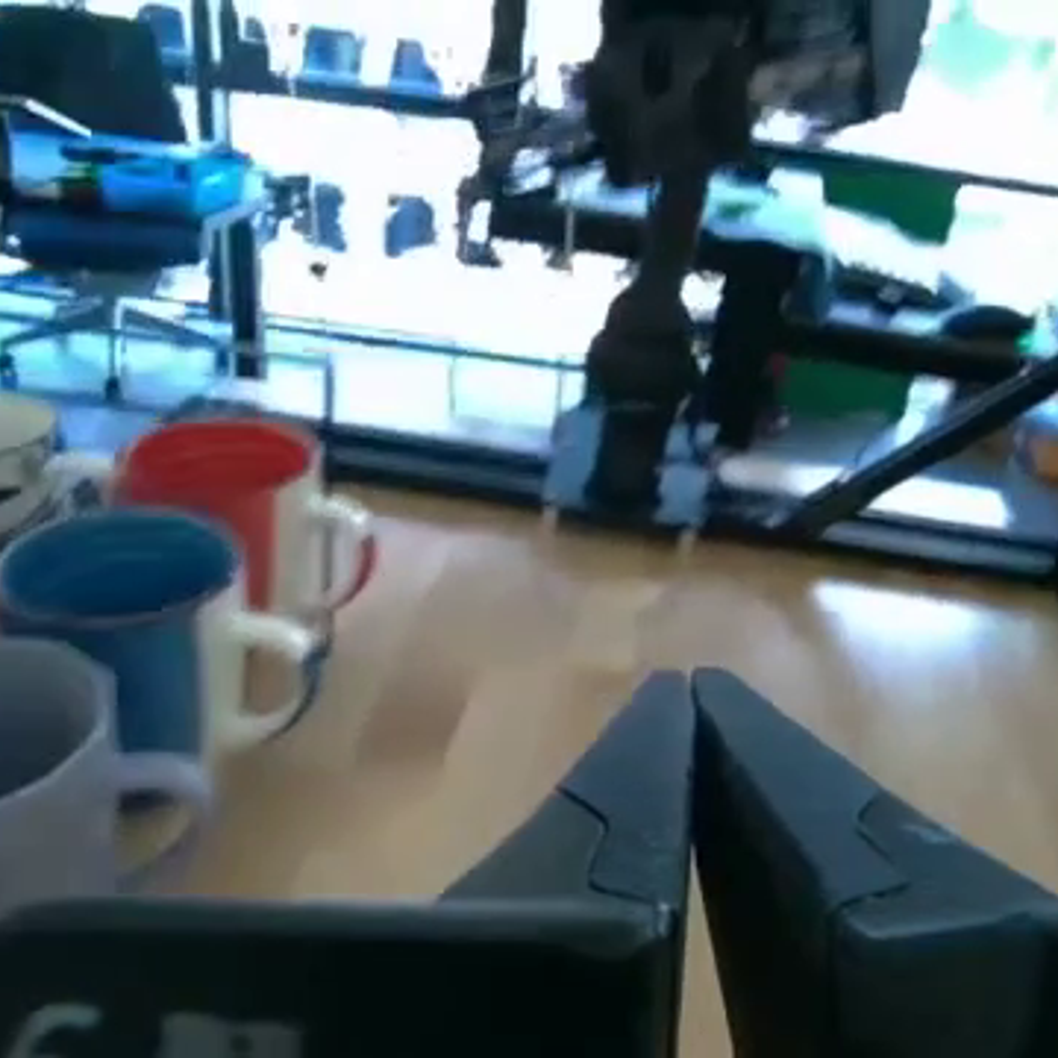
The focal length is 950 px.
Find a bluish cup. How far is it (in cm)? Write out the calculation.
Position in the image: (119, 583)
Endpoints: (55, 523), (245, 712)
Apparent size = sqrt((245 - 55)^2 + (712 - 523)^2) = 268 px
True size: about 10.5 cm
Distance = focal length * true size / apparent size = 950 * 10.5 / 268 = 37.2 cm
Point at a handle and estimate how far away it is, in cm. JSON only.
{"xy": [157, 774], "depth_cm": 29.5}
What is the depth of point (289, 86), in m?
3.201
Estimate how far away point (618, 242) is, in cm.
115.6
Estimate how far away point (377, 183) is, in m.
3.259
